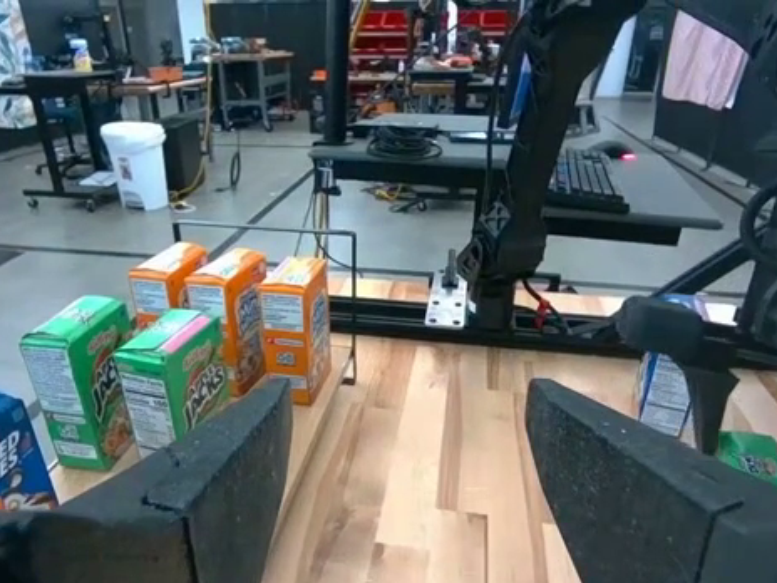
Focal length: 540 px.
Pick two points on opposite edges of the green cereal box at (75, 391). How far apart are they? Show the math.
Real span ≈ 13.4 cm
Endpoints: (75, 300), (75, 468)
Span in pixels = 468 − 300 = 168 px
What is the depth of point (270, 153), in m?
5.564
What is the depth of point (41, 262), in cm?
324.7
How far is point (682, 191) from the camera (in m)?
1.123
